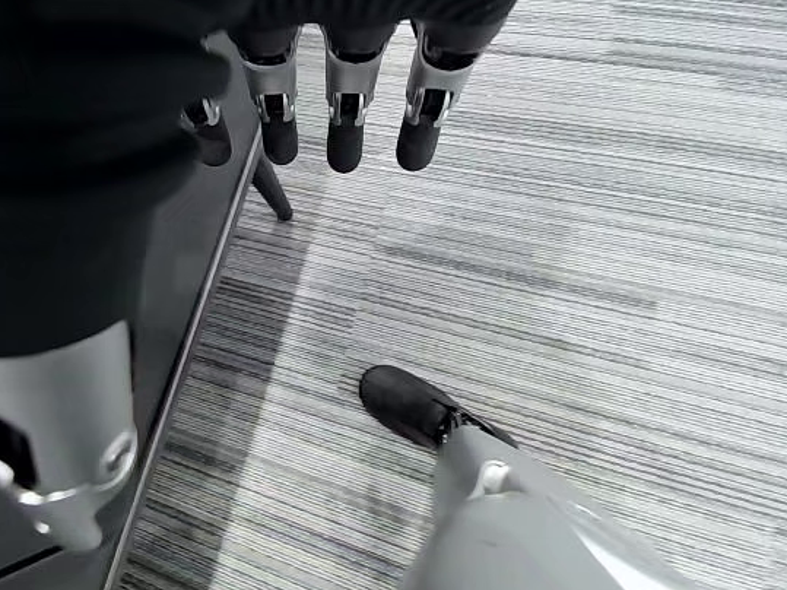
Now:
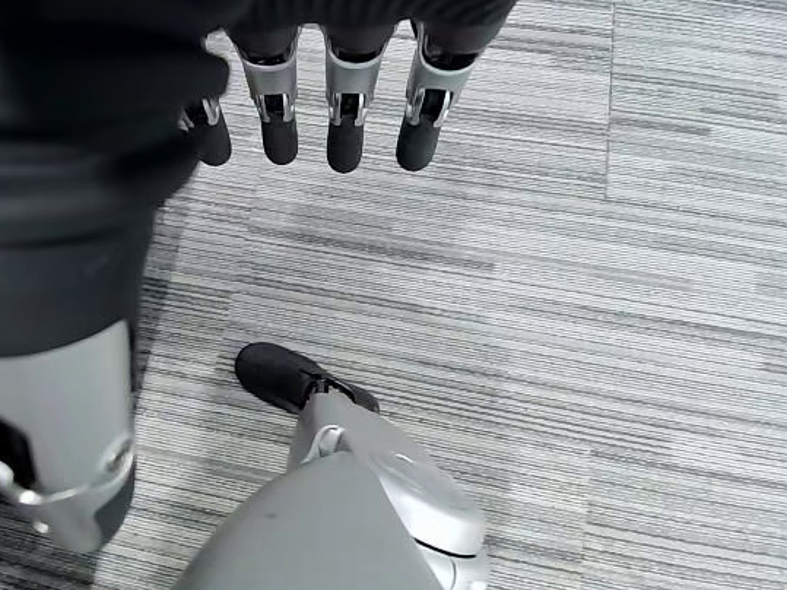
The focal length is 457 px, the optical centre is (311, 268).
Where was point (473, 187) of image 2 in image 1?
[630, 216]
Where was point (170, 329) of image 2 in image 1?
[293, 342]
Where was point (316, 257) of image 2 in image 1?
[446, 281]
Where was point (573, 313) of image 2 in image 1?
[753, 365]
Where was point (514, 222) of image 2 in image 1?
[680, 257]
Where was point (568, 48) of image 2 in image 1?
[739, 70]
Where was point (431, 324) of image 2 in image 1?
[579, 364]
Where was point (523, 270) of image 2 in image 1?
[692, 312]
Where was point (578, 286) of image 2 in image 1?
[760, 335]
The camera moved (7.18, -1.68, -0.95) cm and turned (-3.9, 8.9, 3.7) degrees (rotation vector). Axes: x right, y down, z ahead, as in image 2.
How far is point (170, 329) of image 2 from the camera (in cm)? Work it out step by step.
Match in image 1: (293, 342)
Lens distortion: small
With the camera's turn undone = (293, 342) rotated by (3.9, -8.9, -3.7) degrees = (225, 315)
Parallax in x = 225 − 170 = 55 px
Pixels from centre = 225 − 311 = -86 px
Depth = (focal length × move right − pixels from centre × move ahead) / parallax = (457 × 7.18 − (-86) × (-0.95)) / 55 = (3281.26 − 81.7) / 55 = 3199.56 / 55 = 58.2 cm
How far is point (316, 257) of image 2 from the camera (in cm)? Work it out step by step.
Match in image 1: (446, 281)
Lens distortion: small
With the camera's turn undone = (446, 281) rotated by (3.9, -8.9, -3.7) degrees = (371, 244)
Parallax in x = 371 − 316 = 55 px
Pixels from centre = 371 − 311 = 60 px
Depth = (focal length × move right − pixels from centre × move ahead) / parallax = (457 × 7.18 − 60 × (-0.95)) / 55 = (3281.26 − (-57)) / 55 = 3338.26 / 55 = 60.7 cm
